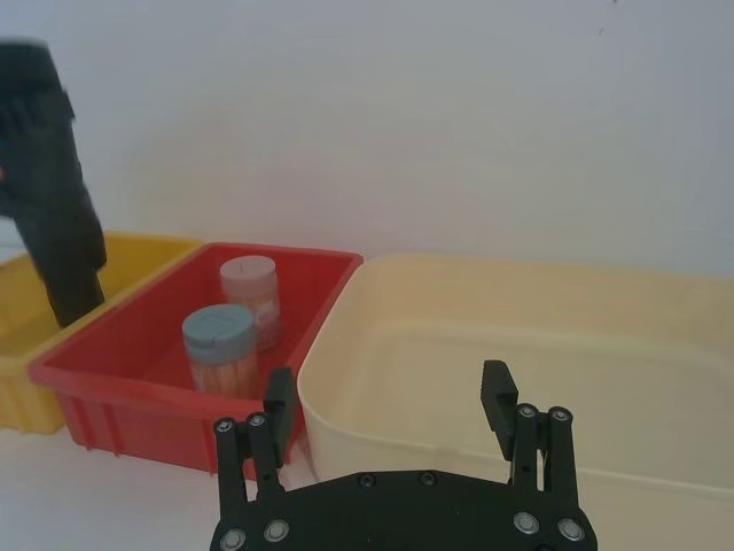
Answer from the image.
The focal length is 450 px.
Tell me which of point (172, 315) and point (673, 444) is more distant from the lens. Reply in plain English.
=> Point (172, 315), I'd say.
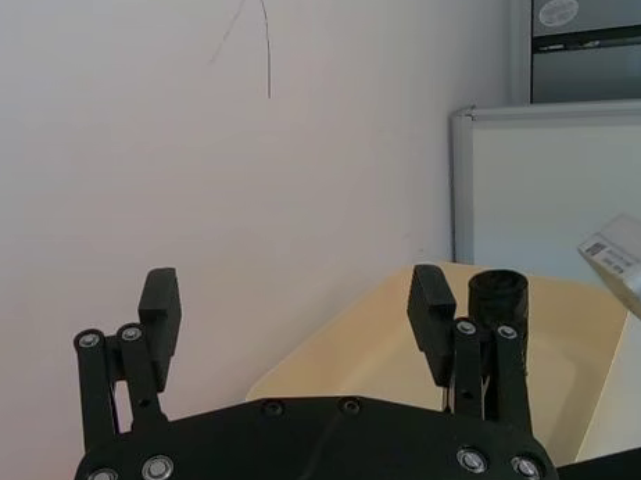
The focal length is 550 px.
Tell me which of point (22, 0) and point (156, 476) is more distant from the lens. Reply in plain English.
=> Point (22, 0), I'd say.
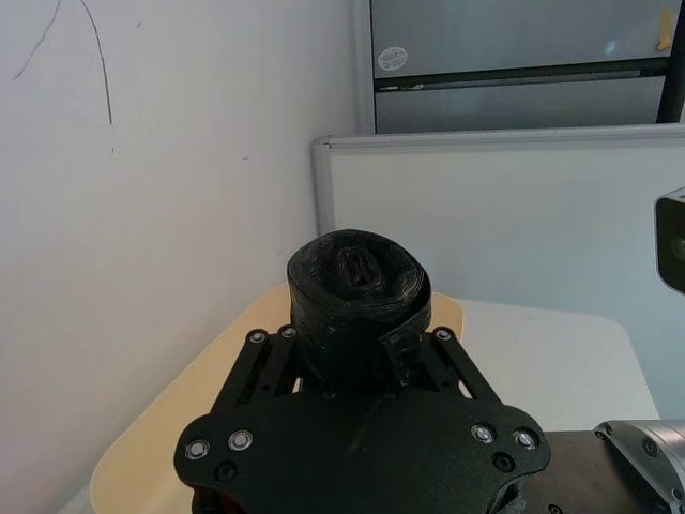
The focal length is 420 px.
Tell me which of point (33, 179) and point (561, 288) is more distant from the lens. Reply in plain English.
=> Point (561, 288), I'd say.
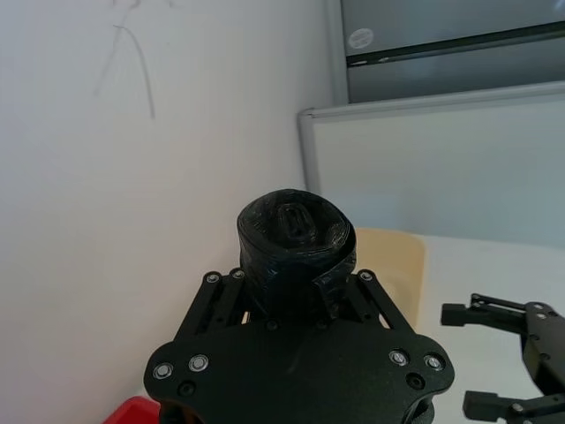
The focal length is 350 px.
Tell me which of point (72, 380) and point (531, 147) is more distant from the lens. Reply in plain English.
=> Point (531, 147), I'd say.
